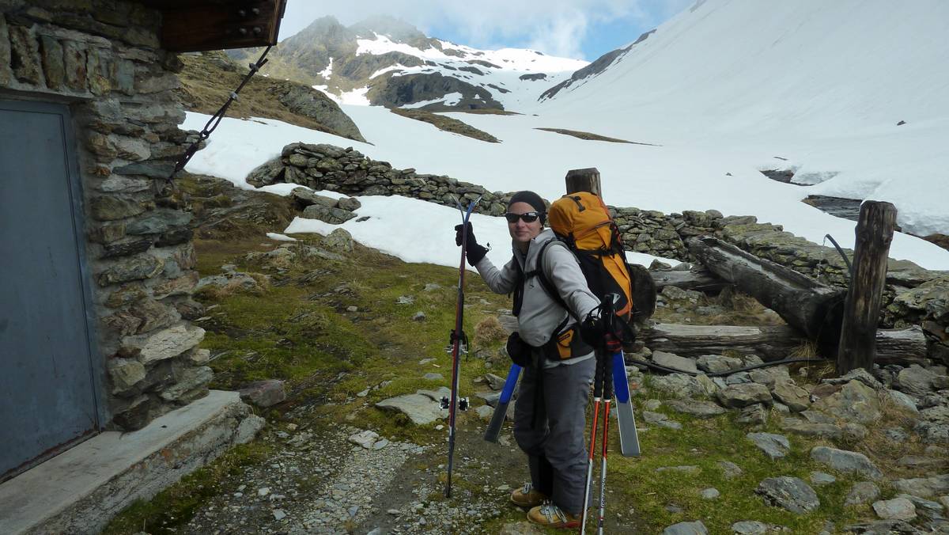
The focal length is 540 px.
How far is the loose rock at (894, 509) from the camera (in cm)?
445.3
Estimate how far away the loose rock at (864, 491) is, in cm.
472.3
